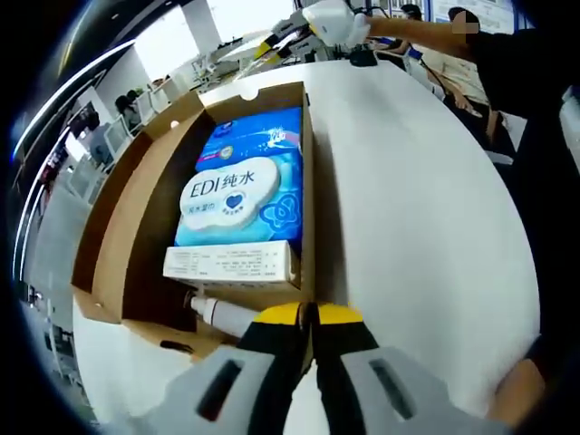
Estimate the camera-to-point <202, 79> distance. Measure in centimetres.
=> ~284.7 centimeters
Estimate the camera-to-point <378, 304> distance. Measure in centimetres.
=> ~14.9 centimeters
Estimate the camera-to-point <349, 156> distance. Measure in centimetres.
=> ~24.0 centimeters
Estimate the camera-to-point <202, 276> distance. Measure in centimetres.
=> ~11.3 centimeters
